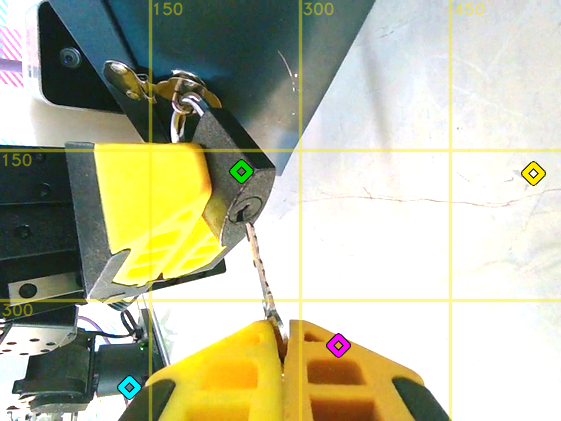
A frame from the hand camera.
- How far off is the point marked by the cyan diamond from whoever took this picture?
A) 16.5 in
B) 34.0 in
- A
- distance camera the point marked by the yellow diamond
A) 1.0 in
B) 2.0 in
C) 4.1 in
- C
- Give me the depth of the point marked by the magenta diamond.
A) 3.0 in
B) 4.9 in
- A
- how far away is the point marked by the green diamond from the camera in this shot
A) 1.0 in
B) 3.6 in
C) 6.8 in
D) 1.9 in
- B
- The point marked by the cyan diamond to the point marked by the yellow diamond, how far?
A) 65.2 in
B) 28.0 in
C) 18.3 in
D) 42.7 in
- C
